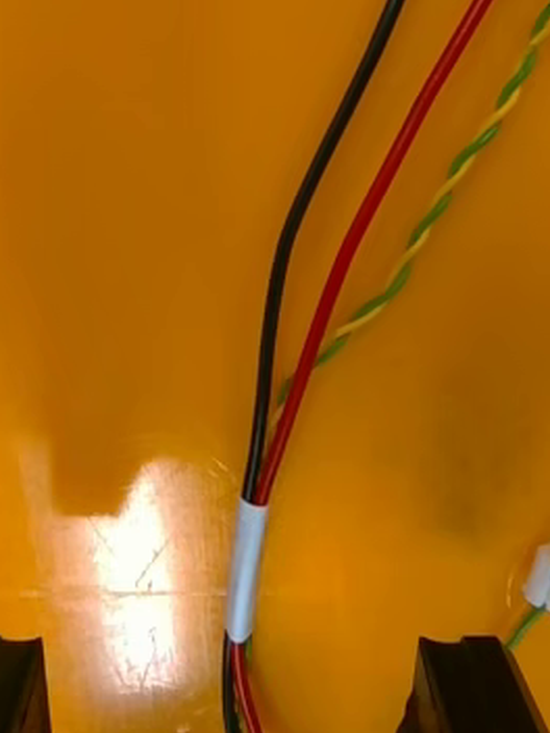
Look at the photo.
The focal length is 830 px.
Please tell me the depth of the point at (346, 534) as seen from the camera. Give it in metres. ~0.127 m
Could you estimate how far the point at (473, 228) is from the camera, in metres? ~0.108 m
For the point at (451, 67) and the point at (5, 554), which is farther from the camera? the point at (5, 554)
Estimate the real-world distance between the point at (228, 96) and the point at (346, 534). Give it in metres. ~0.066 m
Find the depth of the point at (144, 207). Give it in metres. ~0.106 m
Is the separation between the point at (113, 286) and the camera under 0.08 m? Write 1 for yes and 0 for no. 0
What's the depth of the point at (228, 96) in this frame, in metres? ~0.100 m
